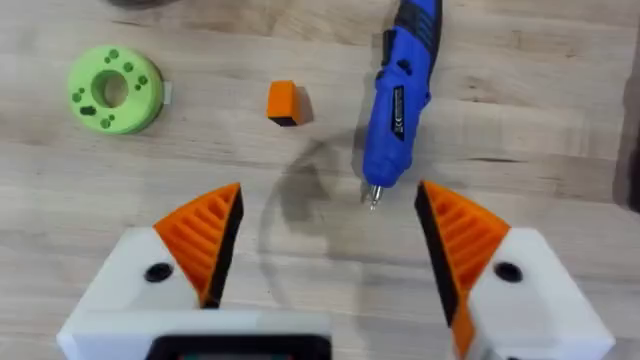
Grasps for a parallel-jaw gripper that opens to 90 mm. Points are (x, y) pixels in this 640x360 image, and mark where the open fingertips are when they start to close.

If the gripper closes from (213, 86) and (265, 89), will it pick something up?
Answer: No

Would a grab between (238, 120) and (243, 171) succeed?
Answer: No

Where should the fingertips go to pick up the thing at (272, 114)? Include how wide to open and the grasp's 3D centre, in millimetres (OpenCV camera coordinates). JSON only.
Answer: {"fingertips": [[260, 101], [306, 101]], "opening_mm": 42, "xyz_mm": [-37, -66, 330]}

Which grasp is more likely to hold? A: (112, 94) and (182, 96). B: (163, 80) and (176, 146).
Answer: A

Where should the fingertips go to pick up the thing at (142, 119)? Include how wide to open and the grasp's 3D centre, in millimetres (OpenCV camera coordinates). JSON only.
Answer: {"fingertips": [[120, 91], [135, 41]], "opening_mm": 52, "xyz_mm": [-202, -112, 376]}

